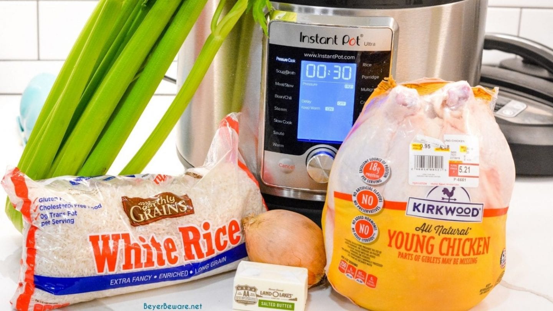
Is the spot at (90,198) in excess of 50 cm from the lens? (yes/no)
Yes

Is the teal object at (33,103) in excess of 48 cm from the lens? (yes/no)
Yes

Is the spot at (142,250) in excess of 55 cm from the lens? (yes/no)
Yes

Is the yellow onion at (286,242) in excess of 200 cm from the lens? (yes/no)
No

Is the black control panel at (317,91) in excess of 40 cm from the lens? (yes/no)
Yes

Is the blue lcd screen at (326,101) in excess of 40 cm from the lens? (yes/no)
Yes

